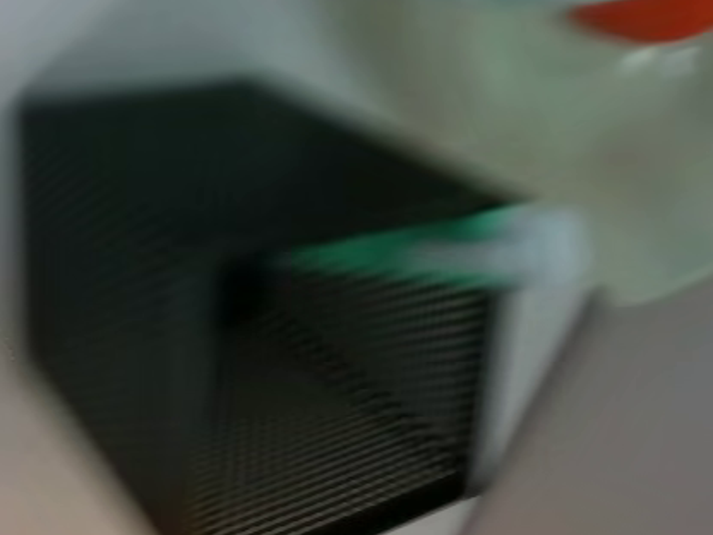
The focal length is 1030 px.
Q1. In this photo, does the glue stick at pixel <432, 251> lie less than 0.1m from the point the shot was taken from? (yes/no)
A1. no

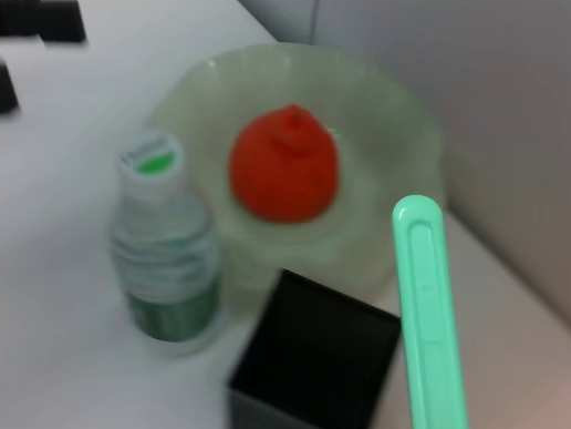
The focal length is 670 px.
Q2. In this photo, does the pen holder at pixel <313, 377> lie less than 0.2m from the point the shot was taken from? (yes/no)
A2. no

